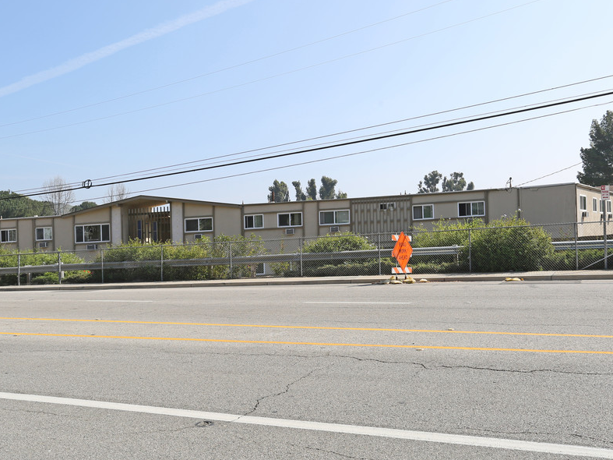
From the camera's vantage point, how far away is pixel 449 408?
5.18 m

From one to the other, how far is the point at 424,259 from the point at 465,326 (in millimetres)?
13162

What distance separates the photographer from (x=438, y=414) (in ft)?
16.5

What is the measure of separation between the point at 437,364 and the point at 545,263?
14.8 metres

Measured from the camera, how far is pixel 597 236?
22642 mm

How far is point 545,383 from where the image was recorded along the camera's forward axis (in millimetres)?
5848

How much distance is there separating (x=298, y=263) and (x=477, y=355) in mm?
16979

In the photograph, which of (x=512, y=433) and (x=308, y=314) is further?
(x=308, y=314)

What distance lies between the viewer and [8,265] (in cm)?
3043

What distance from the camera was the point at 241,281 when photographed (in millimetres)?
22545

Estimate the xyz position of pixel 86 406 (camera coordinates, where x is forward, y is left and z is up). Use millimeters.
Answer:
(5679, 2174, -1746)

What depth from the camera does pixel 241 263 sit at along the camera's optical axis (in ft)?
80.2

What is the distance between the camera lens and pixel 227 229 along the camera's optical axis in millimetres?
42362

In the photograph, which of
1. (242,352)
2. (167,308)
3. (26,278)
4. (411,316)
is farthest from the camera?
(26,278)

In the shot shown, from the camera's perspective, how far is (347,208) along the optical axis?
134 ft

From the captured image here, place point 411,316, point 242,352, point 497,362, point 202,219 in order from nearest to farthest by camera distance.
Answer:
1. point 497,362
2. point 242,352
3. point 411,316
4. point 202,219

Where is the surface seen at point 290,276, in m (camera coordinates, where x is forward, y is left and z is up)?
(23.76, 0.68, -1.92)

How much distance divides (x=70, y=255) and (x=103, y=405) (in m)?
28.5

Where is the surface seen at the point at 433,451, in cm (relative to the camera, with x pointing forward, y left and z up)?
(424, -93, -161)

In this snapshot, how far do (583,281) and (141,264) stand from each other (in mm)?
18406

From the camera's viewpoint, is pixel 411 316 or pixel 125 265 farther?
pixel 125 265

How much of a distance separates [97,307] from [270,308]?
5095 millimetres

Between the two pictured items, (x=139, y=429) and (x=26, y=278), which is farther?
(x=26, y=278)
